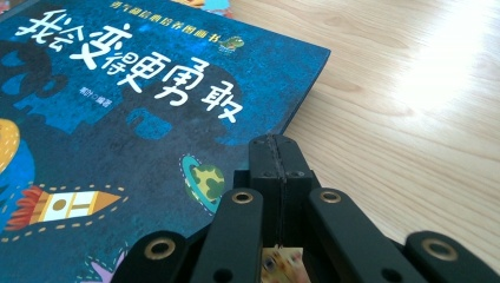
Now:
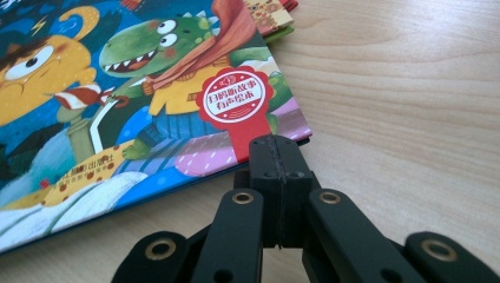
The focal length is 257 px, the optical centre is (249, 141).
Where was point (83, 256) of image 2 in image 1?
out of view
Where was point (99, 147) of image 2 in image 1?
out of view
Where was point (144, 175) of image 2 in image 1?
out of view
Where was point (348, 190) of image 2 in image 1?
out of view
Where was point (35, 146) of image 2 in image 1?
out of view
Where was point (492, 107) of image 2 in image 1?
out of view
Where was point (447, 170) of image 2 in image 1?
out of view
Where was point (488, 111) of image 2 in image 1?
out of view
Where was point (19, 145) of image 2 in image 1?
out of view
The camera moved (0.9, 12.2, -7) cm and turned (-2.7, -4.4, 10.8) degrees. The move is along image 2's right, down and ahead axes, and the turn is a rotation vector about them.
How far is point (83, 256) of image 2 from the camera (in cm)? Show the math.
Same point in image 1: out of view, so can't triangulate
Depth by eye ~ 13.1 cm
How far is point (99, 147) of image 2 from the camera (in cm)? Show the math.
Same point in image 1: out of view, so can't triangulate
Depth by eye ~ 12.1 cm
